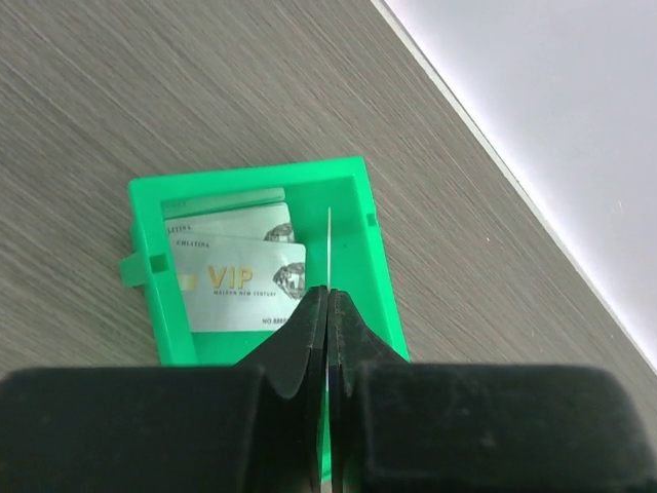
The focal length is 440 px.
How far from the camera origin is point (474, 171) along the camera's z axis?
41.1 centimetres

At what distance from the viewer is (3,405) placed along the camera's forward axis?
1.29 inches

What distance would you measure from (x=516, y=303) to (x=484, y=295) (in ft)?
0.163

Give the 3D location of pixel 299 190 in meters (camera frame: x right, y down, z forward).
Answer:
(-0.018, -0.034, 0.271)

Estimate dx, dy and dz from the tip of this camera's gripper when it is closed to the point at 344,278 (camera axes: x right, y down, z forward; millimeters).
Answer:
(11, 0, 113)

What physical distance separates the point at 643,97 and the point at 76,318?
41.7cm

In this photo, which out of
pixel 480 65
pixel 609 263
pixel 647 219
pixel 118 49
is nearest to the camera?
pixel 118 49

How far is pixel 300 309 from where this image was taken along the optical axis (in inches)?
4.97

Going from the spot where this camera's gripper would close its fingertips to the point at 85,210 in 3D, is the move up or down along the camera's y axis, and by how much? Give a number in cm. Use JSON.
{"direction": "up", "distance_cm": 3.8}

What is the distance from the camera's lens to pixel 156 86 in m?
0.262

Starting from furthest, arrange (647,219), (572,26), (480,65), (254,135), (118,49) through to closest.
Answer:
1. (647,219)
2. (480,65)
3. (572,26)
4. (254,135)
5. (118,49)

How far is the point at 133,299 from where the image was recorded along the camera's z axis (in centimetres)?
24.3

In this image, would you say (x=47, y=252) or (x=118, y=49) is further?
(x=118, y=49)

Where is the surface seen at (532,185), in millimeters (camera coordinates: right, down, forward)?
(212, -63, 457)

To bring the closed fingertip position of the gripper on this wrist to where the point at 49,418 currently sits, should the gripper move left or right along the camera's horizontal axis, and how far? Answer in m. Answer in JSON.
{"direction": "left", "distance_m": 0.019}

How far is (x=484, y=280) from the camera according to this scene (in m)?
0.400

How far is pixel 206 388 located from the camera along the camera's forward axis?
0.118 feet

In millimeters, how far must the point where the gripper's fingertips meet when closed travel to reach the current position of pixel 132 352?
143

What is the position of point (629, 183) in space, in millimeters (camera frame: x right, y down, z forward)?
(276, -58, 400)

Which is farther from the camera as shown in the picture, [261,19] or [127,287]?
[261,19]

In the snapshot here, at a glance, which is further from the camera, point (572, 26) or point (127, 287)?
point (572, 26)

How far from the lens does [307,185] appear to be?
0.226m

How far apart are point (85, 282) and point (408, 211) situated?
235 millimetres

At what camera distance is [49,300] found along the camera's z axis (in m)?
0.222

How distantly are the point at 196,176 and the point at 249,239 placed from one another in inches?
3.27

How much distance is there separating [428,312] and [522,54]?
0.742ft

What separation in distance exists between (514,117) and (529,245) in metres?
0.128
